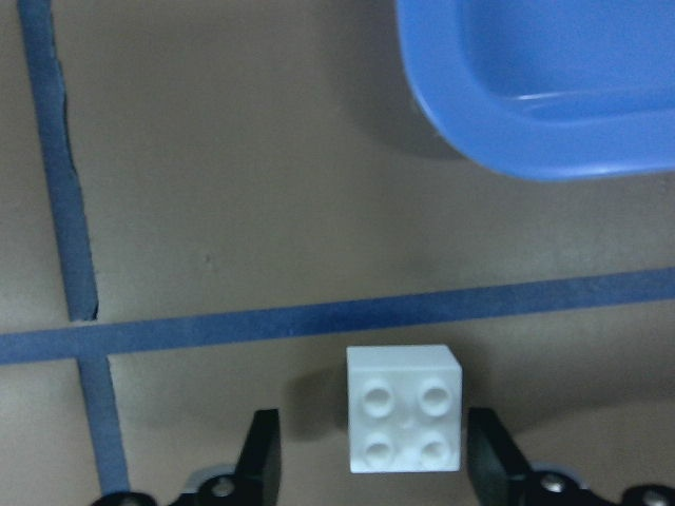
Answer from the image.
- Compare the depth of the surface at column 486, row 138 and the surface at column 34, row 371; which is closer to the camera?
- The surface at column 486, row 138
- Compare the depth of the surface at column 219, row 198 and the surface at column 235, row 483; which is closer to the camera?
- The surface at column 235, row 483
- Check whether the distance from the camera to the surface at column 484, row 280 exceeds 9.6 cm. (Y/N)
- Y
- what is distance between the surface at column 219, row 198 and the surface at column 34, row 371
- Around 8.8 cm
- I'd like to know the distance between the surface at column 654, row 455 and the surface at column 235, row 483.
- Around 14.5 cm
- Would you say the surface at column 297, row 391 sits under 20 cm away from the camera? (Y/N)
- Y
